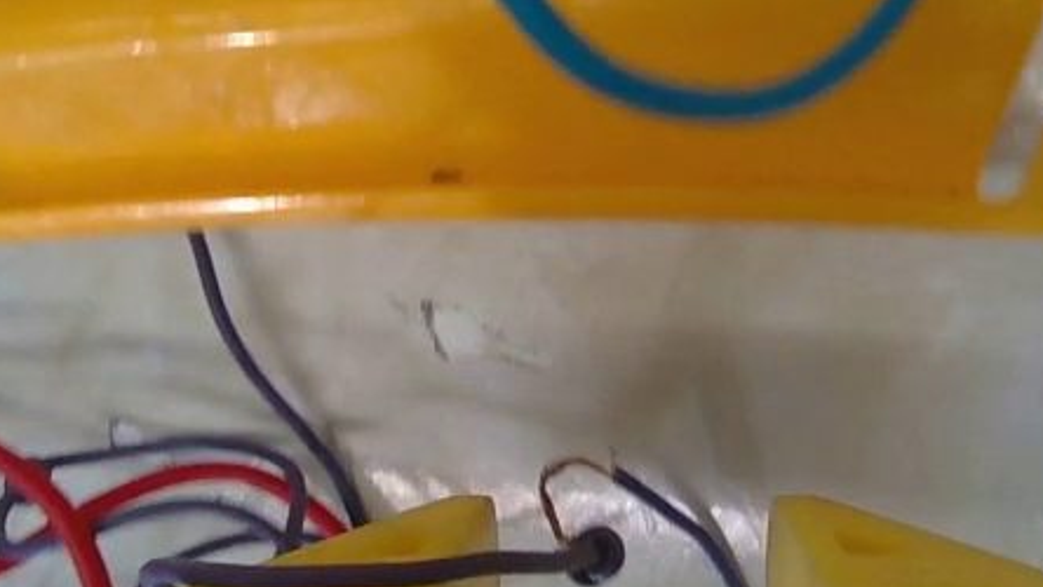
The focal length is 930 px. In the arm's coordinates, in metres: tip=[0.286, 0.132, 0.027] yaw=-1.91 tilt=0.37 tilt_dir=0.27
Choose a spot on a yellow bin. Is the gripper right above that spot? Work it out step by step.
Yellow bin: at (144, 29)
Spot straight below the gripper: (667, 460)
Gap right in the image ≈ -0.030 m
Gap up in the image ≈ 0.050 m
Image right, in the arm's axes = (cos(yaw), sin(yaw)) = (cos(-1.91), sin(-1.91)) = (-0.333, -0.943)
Image up, in the arm's axes = (-sin(yaw), cos(yaw)) = (0.943, -0.333)
Move = gap right × image right + gap up × image up = -0.030 × (-0.333, -0.943) + 0.050 × (0.943, -0.333) = (0.057, 0.012) m
Target = tip + move = (0.286, 0.132) + (0.057, 0.012) = (0.343, 0.144) m
Distance to move = √(0.057² + 0.012²) = 0.058 m
Lined up (within 0.02 m)? 0.058 ≥ 0.02, so no
